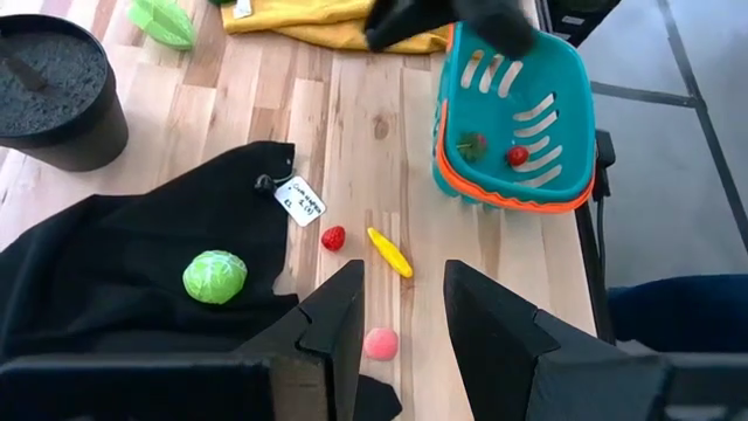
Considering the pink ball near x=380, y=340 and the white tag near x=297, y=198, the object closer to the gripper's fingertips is the pink ball.
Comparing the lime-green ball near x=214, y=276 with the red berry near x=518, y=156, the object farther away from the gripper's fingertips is the red berry.
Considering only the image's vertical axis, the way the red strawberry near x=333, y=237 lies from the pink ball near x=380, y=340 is up.
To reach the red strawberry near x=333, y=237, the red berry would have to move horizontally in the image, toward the left.
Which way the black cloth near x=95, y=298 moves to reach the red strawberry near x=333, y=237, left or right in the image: right.
